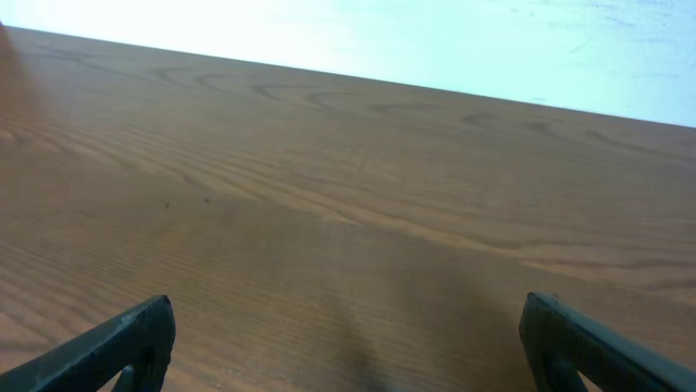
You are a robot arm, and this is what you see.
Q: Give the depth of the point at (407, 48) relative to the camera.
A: 56.3 cm
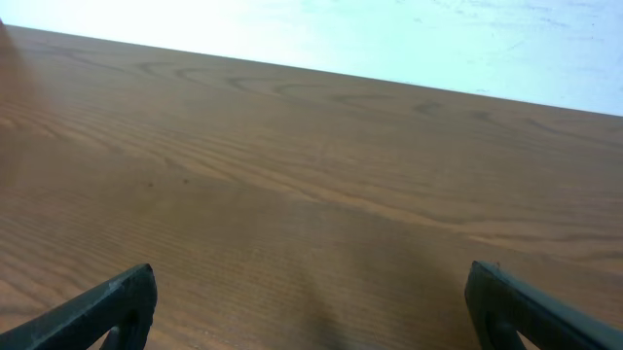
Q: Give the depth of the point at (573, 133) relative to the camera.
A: 46.2 cm
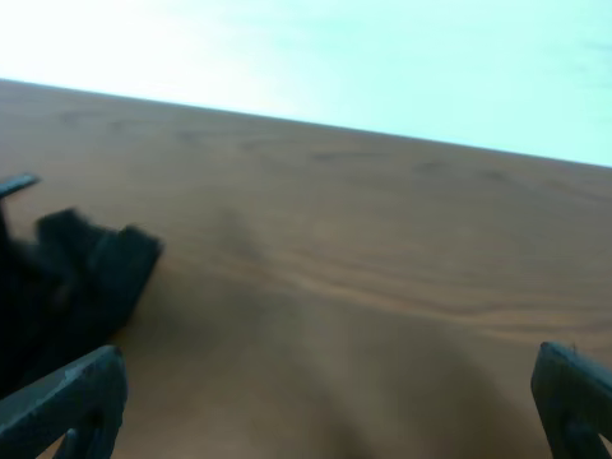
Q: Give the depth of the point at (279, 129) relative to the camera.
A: 61.4 cm
